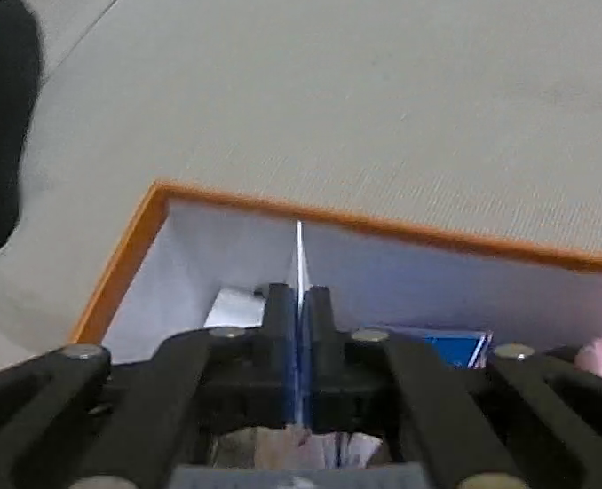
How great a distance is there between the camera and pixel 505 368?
8.6 cm

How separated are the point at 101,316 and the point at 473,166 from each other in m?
0.22

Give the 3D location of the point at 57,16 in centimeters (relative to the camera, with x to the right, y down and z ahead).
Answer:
(-19.9, -18.0, 49.7)

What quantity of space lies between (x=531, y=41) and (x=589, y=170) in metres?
0.11

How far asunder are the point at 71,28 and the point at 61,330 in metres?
0.29

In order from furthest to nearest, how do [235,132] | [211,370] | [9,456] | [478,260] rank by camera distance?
[235,132], [478,260], [211,370], [9,456]

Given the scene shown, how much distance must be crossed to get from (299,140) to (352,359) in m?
0.29

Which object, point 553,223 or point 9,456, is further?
point 553,223

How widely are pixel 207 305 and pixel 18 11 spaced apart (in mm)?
328

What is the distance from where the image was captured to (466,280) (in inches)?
8.04

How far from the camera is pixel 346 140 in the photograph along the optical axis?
374mm

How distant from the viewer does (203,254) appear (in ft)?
0.78

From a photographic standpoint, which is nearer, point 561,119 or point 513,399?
point 513,399

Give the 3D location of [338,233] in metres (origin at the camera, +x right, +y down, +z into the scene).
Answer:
(0.011, -0.003, 0.205)

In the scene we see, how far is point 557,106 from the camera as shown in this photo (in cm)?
36.0

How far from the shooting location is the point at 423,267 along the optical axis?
0.21 meters

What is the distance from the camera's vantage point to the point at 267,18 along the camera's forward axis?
1.501ft

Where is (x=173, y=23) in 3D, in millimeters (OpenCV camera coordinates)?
(-96, -164, 479)

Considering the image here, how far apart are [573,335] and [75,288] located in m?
0.26

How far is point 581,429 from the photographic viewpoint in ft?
0.23

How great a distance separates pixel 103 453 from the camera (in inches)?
2.65

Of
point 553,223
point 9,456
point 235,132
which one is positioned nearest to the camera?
point 9,456

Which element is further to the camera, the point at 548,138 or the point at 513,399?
the point at 548,138
